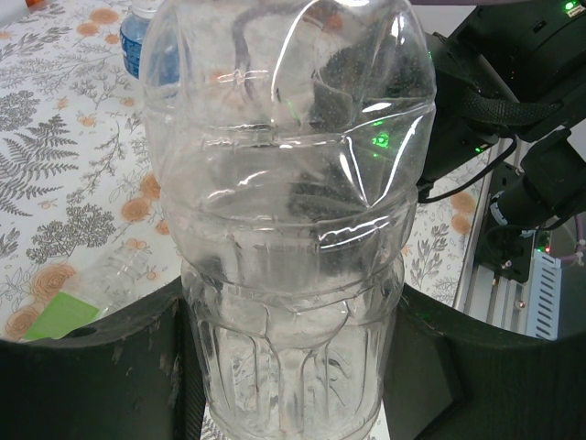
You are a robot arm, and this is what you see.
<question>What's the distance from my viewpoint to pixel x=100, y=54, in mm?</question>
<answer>508 millimeters</answer>
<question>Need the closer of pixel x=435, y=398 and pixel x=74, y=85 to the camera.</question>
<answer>pixel x=435, y=398</answer>
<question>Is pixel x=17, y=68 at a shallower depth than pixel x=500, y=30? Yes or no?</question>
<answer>no</answer>
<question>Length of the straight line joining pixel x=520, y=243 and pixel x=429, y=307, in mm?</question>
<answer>476 millimeters</answer>
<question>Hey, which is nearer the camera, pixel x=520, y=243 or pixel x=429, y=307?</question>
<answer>pixel x=429, y=307</answer>
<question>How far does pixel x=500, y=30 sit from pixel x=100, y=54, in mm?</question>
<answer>516 millimeters</answer>
